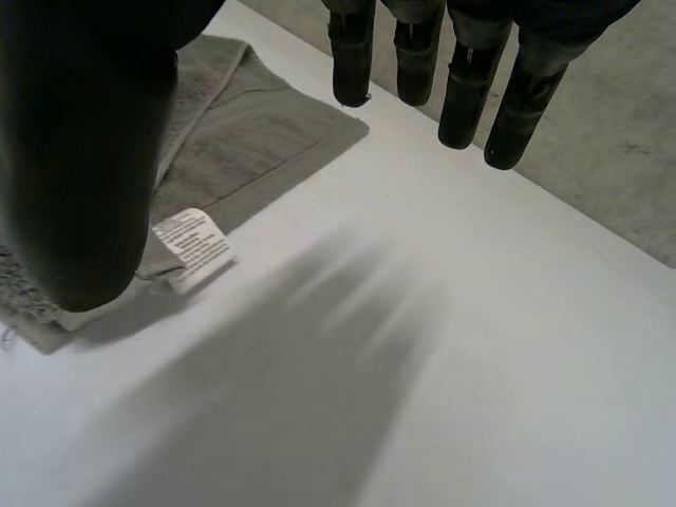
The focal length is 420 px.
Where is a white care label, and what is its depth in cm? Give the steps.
Location: (191, 235)
Opposite edges: (169, 217), (208, 276)
Apparent span = sqrt((208 - 169)**2 + (276 - 217)**2) = 71 px
True span ~ 3.7 cm
Depth = focal length * true span / apparent span = 420 * 3.7 / 71 = 21.9 cm
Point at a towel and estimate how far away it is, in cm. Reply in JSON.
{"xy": [245, 137], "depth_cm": 33.6}
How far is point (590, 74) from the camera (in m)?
0.560
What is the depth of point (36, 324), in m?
0.160
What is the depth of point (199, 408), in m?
0.162
